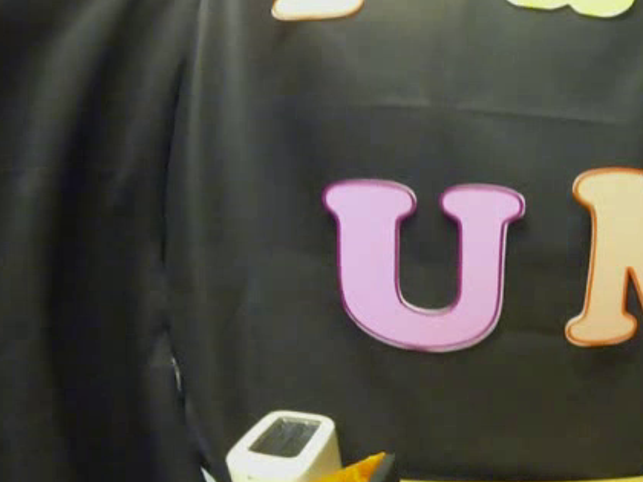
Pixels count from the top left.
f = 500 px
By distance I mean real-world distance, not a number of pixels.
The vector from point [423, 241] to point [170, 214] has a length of 0.465m.
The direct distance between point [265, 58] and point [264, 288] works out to 0.434m.
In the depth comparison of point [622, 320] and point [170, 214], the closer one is point [622, 320].
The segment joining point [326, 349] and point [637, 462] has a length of 0.589m.
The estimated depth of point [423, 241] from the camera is 0.712m.
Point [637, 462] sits 0.639m from the camera.
